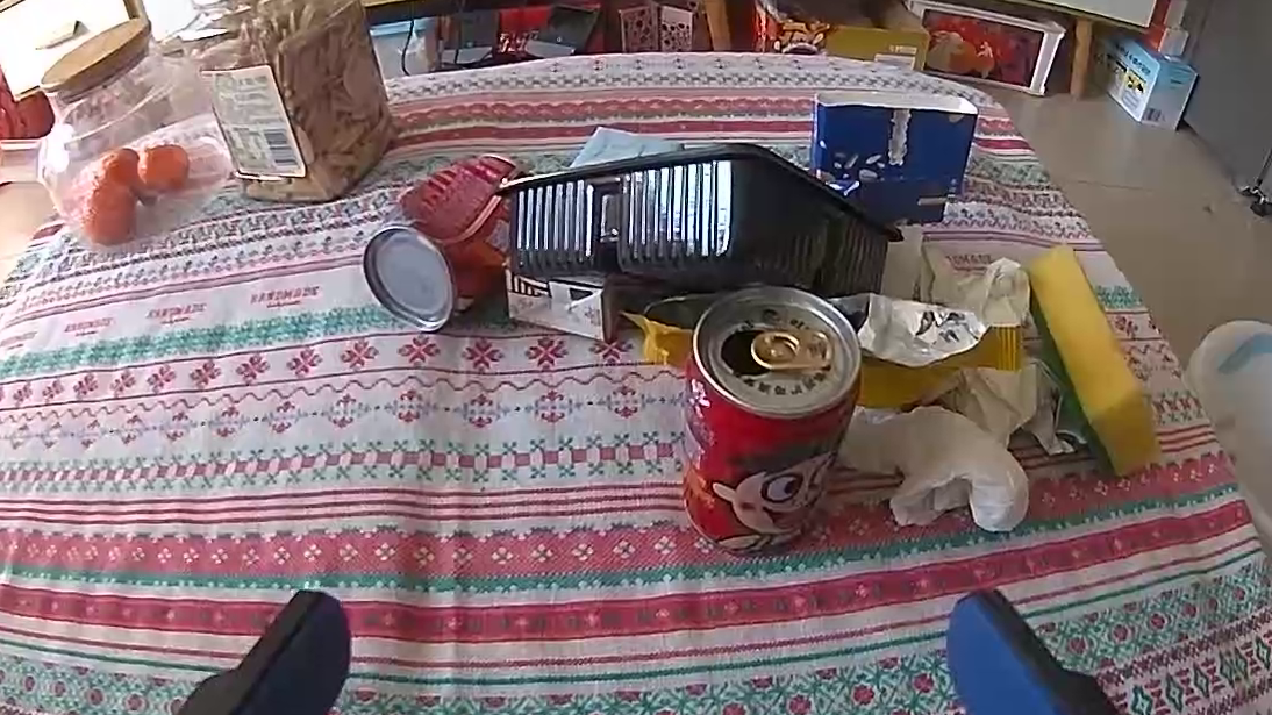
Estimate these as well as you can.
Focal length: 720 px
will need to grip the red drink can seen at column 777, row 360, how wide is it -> 1.8 in
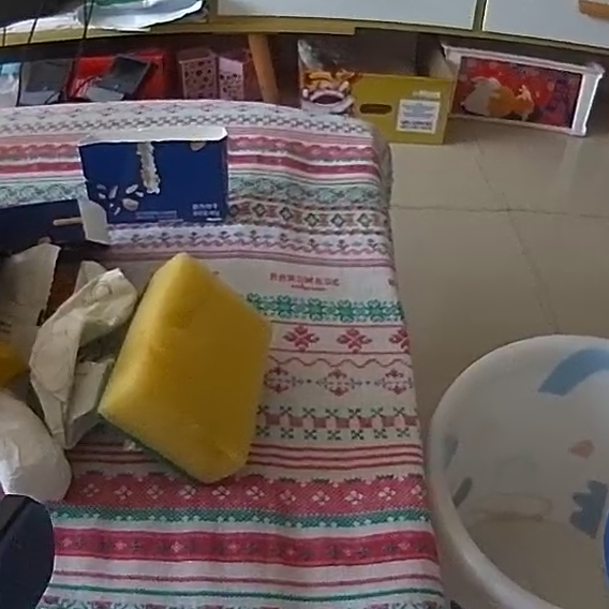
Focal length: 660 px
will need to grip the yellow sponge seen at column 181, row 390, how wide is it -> 2.5 in
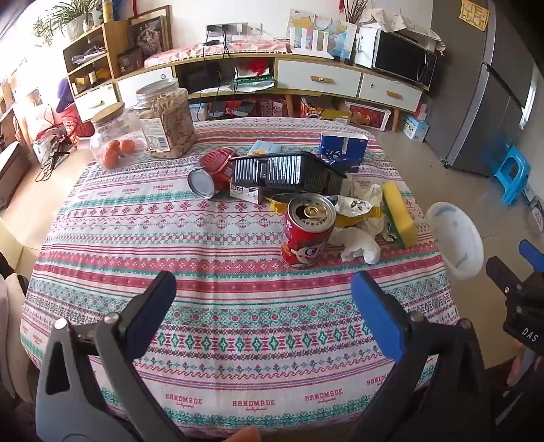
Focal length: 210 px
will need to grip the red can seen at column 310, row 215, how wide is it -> 1.8 in
